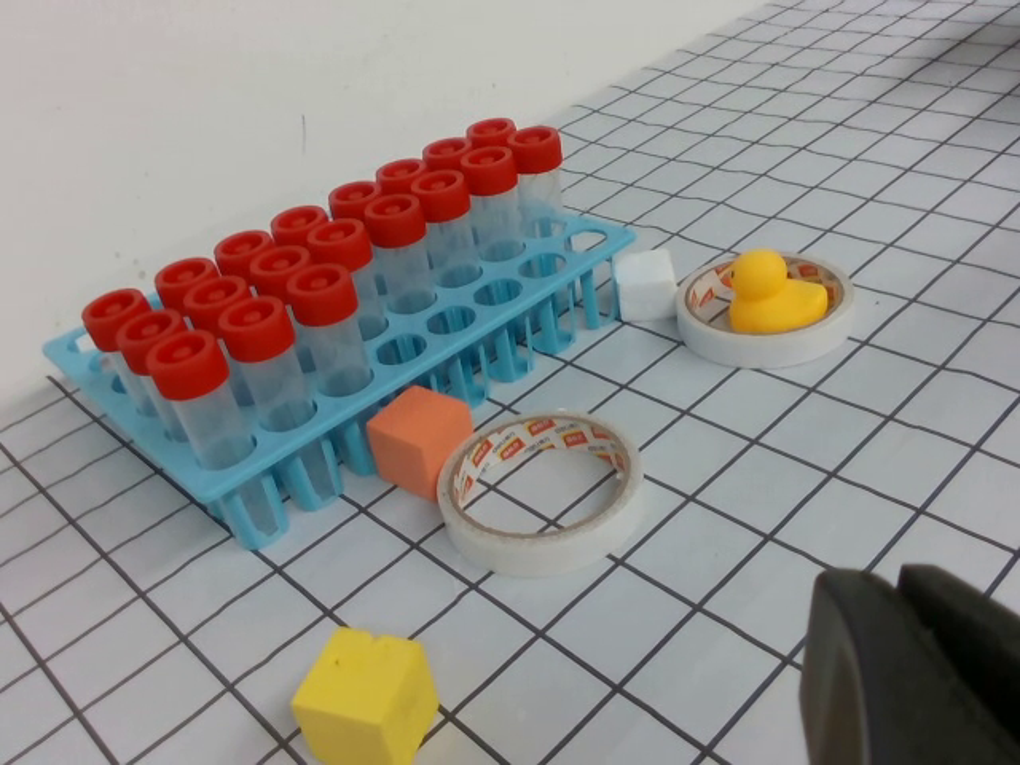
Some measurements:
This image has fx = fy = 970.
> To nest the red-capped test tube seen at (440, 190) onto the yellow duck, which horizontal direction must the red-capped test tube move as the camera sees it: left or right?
Right.
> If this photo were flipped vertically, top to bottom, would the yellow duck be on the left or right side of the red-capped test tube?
Right.
